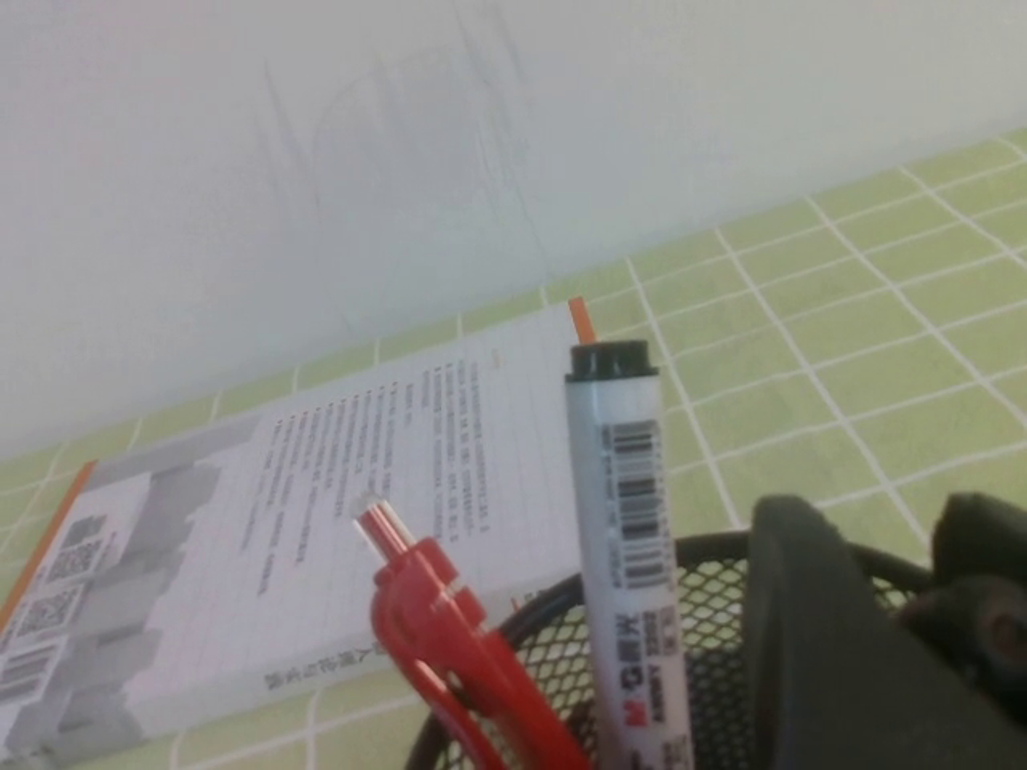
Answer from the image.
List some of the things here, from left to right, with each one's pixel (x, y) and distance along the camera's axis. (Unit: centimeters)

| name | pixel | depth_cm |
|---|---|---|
| white book | [190, 579] | 37.1 |
| red pen | [432, 626] | 15.1 |
| white marker | [613, 395] | 15.1 |

